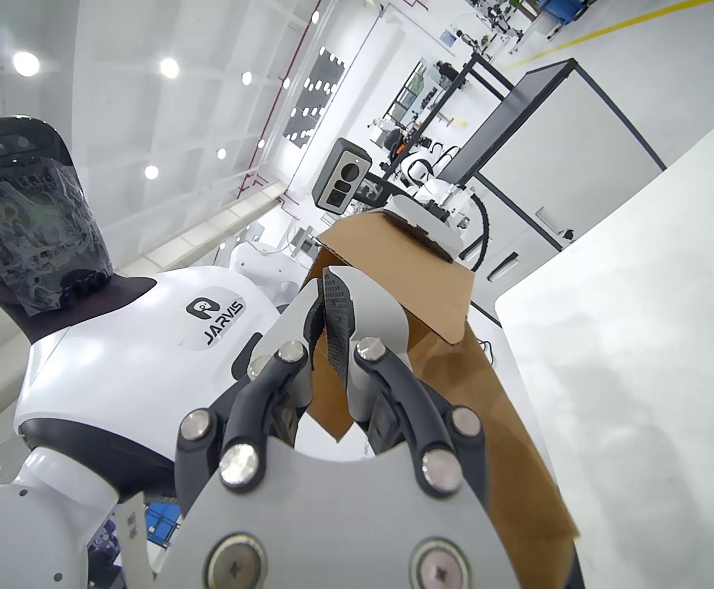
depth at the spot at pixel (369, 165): 25.2 cm
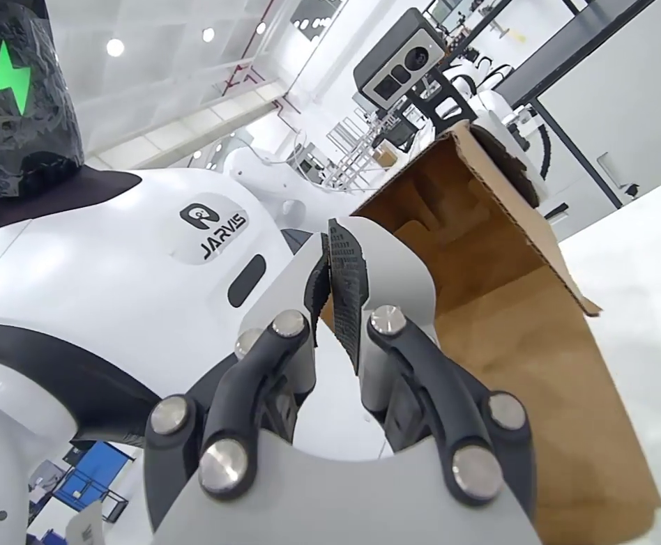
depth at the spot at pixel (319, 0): 588.8 cm
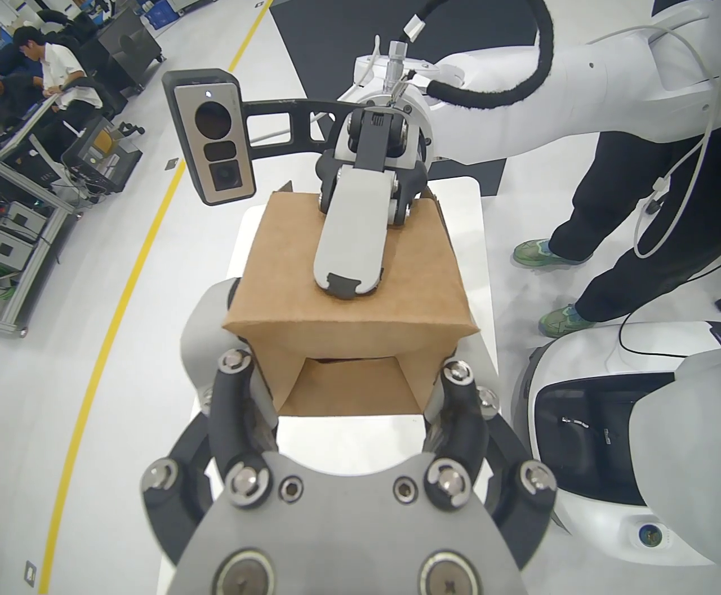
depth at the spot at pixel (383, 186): 9.5 cm
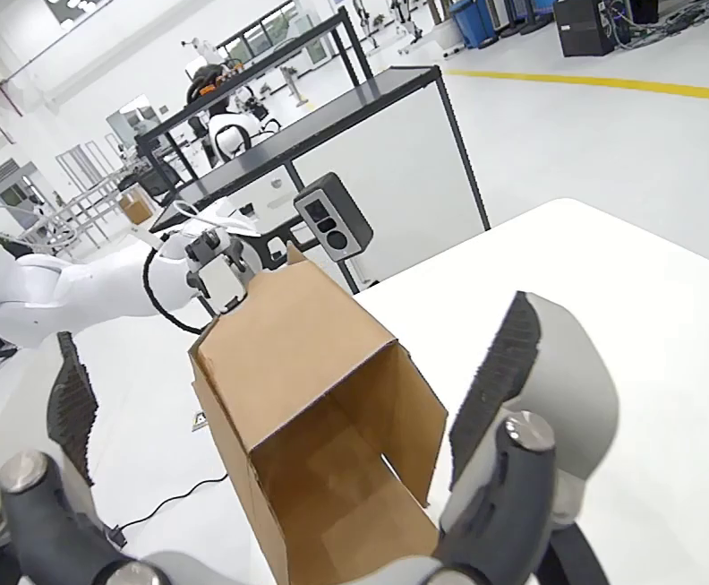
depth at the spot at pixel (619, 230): 62.4 cm
